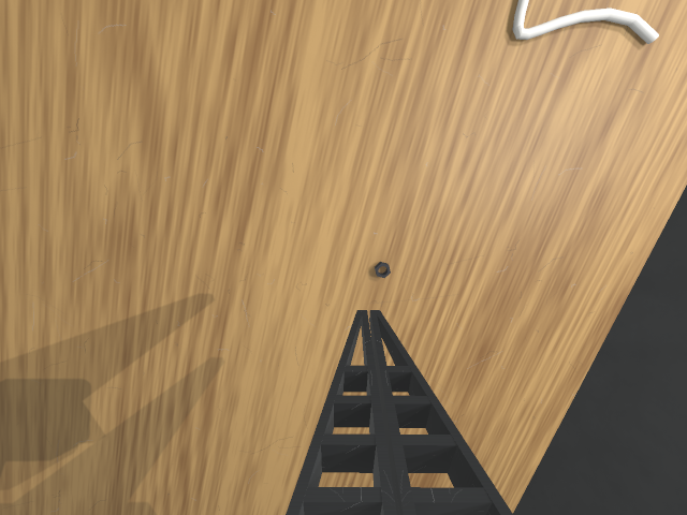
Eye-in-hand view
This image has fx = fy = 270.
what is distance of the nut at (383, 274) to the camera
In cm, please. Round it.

I'd say 19 cm.

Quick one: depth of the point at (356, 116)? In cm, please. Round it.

Estimated at 17 cm.

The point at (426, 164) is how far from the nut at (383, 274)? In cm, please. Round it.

8 cm

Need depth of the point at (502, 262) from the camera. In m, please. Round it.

The point at (502, 262) sits about 0.20 m away.

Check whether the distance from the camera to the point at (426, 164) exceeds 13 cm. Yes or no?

yes

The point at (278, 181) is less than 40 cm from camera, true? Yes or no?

yes

